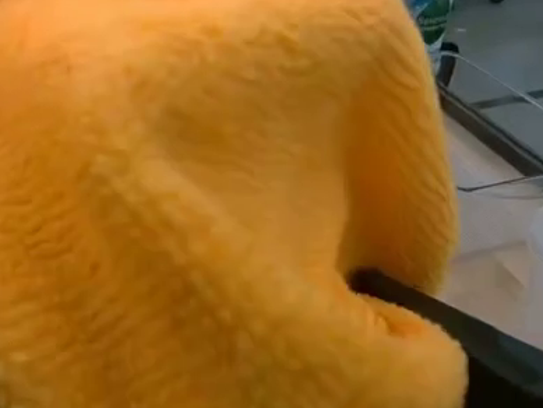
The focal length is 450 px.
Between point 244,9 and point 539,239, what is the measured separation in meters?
0.246

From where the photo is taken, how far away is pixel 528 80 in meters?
2.481

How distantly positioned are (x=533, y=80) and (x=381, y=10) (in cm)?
280.7

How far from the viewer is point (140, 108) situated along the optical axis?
0.198ft

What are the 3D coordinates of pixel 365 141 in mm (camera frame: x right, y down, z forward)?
(16, -11, 82)

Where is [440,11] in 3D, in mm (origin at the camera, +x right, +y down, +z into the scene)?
(200, -230, 568)

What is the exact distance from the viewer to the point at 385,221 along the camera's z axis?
89 millimetres

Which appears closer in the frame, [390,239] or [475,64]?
[390,239]

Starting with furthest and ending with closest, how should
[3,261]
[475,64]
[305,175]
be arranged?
[475,64], [305,175], [3,261]

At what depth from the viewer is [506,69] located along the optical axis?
2.575 metres

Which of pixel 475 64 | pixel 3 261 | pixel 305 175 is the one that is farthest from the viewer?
pixel 475 64

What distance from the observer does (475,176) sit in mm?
536

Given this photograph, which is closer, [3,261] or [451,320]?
[3,261]

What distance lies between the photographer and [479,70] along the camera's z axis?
2590 mm

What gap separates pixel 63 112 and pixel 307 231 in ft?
0.137

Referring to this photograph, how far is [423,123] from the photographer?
0.081 m

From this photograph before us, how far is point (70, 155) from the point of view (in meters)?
0.059

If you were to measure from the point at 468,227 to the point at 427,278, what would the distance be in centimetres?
41.3

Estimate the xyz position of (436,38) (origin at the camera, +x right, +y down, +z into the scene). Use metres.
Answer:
(0.202, -0.206, 0.589)

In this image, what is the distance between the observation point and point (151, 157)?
2.37 inches

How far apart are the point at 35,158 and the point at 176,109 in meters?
0.021

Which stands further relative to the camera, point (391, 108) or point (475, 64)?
point (475, 64)
